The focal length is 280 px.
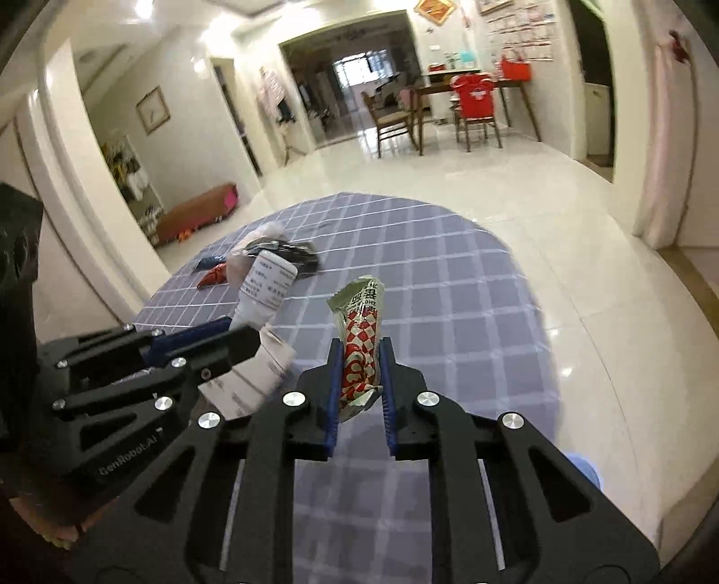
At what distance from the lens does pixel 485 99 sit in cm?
195.3

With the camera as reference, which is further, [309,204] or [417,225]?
[309,204]

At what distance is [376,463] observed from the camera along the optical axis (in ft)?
0.43

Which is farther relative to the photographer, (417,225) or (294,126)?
(294,126)

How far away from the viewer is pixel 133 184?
7.972 ft

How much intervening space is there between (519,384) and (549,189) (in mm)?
1975

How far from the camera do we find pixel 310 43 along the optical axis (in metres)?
3.49

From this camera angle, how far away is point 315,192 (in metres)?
2.51

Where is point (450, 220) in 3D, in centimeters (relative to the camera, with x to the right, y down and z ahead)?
(10.1, -6.4, 29.8)

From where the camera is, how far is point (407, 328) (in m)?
0.20

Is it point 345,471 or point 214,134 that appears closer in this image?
point 345,471

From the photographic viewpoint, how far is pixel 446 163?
2266 millimetres

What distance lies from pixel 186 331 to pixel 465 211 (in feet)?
5.51

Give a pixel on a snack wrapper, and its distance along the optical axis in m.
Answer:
(360,342), 0.131 m

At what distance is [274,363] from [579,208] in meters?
1.88

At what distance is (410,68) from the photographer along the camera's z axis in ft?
12.74

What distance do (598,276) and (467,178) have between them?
1.29 meters

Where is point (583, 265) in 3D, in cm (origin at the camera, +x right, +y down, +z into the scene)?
(104.4, -5.4, 99.0)
